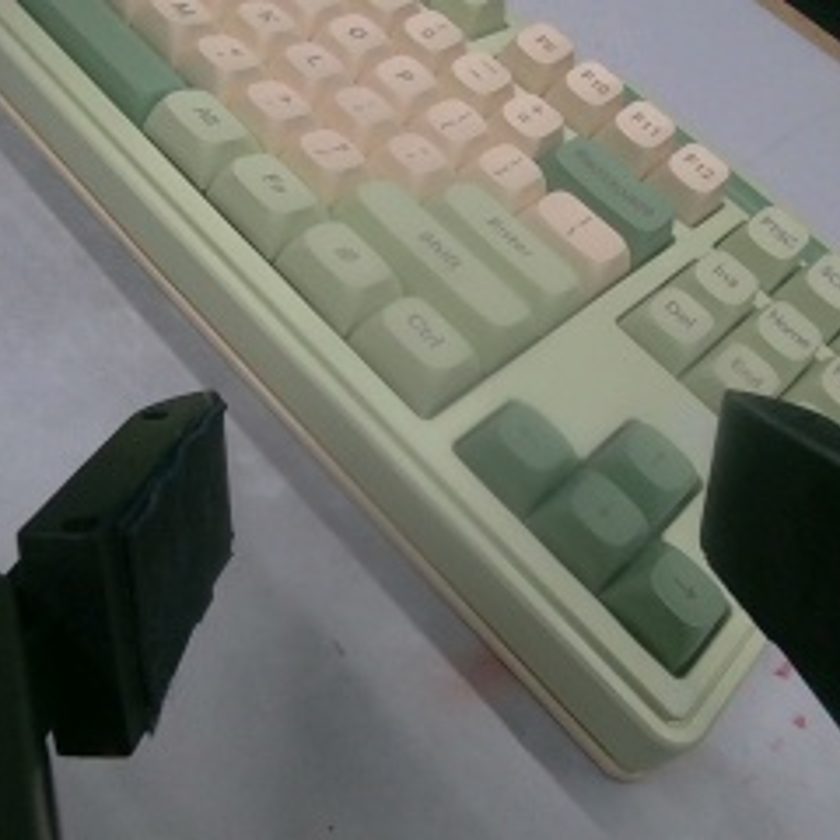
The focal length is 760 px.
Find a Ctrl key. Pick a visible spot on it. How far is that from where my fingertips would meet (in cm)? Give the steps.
Where the fingertips would meet: at (468, 464), depth ≈ 11.2 cm
Ctrl key: at (407, 341), depth ≈ 14.8 cm
Forward = object depth − fingertip depth = 14.8 − 11.2 = 3.6 cm
Right of the fingertips ≈ -0.9 cm
Down from the fingertips ≈ -2.2 cm
Distance = √(forward² + right² + down²) = √(3.6² + (-0.9)² + (-2.2)²) = 4.3 cm
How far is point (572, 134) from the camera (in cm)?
20.8
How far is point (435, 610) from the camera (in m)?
0.149
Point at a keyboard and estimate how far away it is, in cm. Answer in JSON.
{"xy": [488, 274], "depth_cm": 16.3}
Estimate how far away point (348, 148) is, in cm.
17.3
